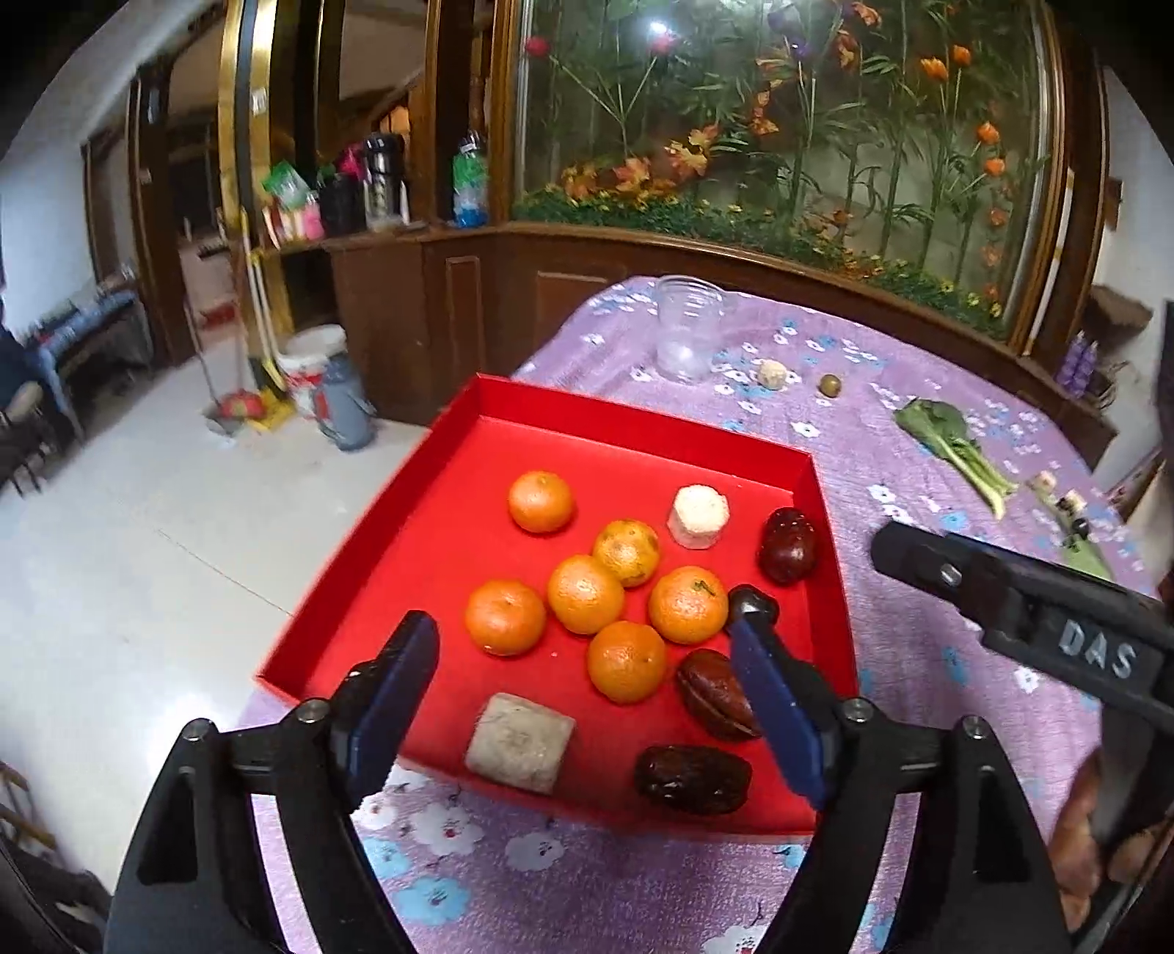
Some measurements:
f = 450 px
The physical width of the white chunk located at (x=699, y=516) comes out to thirty millimetres.
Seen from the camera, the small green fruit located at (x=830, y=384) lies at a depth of four hundred fourteen millimetres.
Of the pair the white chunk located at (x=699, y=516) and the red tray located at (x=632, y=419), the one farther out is the red tray.
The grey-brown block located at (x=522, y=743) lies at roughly one hundred twenty-eight millimetres from the camera.
